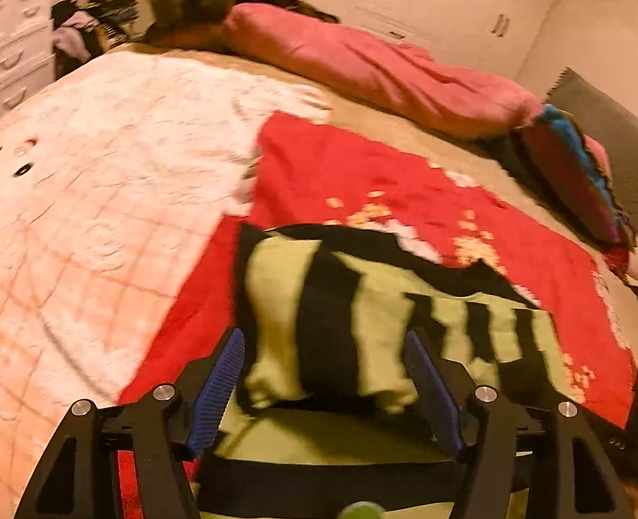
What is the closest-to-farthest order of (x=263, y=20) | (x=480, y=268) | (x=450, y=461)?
1. (x=450, y=461)
2. (x=480, y=268)
3. (x=263, y=20)

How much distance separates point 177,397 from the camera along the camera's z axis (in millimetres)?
71

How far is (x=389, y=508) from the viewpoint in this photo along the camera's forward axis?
0.167m

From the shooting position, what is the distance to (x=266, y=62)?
28.44 inches

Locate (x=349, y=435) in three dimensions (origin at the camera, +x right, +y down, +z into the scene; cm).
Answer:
(2.2, 13.1, 19.9)

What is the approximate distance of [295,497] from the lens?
0.157 m

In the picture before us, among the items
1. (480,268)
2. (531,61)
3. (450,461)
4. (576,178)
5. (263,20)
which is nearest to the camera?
(450,461)

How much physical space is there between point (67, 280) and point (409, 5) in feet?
8.979

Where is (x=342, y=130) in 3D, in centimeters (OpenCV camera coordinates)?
(4.0, -22.2, 49.2)

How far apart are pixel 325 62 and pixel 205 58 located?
34.3cm

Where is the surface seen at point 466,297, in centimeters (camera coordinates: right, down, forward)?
(17.7, 4.6, 33.5)

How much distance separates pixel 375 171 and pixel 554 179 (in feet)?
2.024

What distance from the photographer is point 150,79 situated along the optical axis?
50.0 centimetres

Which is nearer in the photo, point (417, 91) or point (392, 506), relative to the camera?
point (392, 506)

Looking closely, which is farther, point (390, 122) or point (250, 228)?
point (390, 122)

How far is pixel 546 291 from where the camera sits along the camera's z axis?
16.25 inches

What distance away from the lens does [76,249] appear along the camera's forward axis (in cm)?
23.4

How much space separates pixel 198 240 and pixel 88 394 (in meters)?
0.184

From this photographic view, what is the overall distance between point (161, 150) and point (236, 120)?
0.501 feet

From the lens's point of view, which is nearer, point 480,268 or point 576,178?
point 480,268

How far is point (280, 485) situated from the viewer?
0.160 metres

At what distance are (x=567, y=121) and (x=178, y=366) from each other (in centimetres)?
91.4

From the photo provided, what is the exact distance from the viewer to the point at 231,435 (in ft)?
0.548
